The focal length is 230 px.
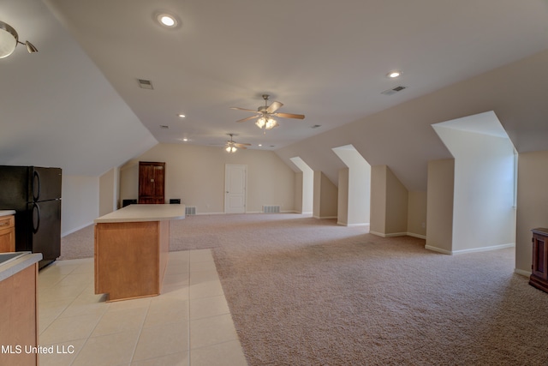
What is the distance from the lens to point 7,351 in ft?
3.43

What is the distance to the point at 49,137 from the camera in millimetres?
3520

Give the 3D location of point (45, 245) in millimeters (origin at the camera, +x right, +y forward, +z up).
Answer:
(-3330, 3389, -912)

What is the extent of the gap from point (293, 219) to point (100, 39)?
7112mm

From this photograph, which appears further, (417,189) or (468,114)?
(417,189)

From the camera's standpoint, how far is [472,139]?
4.46m

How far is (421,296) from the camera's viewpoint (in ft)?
9.17

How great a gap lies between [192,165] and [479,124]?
331 inches

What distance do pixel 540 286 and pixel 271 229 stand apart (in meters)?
5.06

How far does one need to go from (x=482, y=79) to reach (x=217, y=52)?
3165 millimetres

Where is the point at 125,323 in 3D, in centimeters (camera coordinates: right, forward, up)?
(-139, 217, -131)

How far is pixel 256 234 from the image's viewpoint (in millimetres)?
5949

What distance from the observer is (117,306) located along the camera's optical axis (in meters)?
2.46

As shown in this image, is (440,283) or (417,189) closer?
(440,283)

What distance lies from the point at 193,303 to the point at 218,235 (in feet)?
10.9

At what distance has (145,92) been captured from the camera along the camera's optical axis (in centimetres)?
368

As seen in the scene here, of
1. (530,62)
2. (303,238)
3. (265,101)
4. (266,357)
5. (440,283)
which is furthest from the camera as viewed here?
(303,238)

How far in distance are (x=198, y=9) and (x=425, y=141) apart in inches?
171

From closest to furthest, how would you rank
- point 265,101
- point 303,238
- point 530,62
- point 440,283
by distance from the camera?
1. point 530,62
2. point 440,283
3. point 265,101
4. point 303,238

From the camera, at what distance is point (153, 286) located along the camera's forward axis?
2.67 metres

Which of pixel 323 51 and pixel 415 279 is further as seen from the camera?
pixel 415 279

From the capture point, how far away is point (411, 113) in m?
3.98

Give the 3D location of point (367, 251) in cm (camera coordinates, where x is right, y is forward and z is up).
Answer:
(186, 461, -136)
